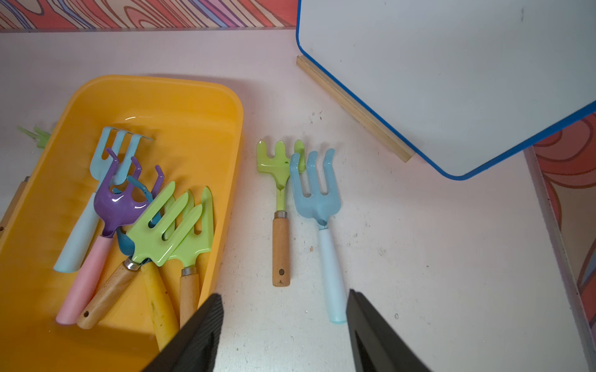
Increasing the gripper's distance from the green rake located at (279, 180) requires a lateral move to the right.
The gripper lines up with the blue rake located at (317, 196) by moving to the right.
